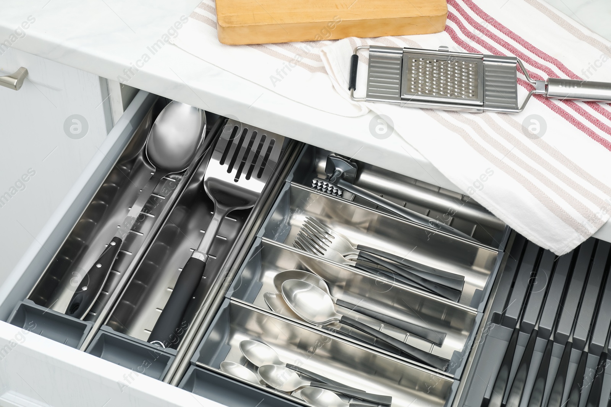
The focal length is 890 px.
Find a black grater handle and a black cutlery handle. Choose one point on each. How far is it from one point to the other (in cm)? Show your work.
Black grater handle: at (353, 72), depth: about 98.5 cm
Black cutlery handle: at (398, 323), depth: about 103.0 cm
Offset across the image: about 29.0 cm
Depth offset = 103.0 - 98.5 = 4.5 cm
Distance = sqrt(offset across the image^2 + depth offset^2) = sqrt(29.0^2 + 4.5^2) = 29.3 cm
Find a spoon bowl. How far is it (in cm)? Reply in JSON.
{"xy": [175, 137], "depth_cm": 112.8}
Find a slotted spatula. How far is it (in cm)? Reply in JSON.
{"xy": [227, 194], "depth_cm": 111.2}
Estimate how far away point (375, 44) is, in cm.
102.8
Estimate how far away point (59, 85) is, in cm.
108.8
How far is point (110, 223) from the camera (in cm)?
109.0
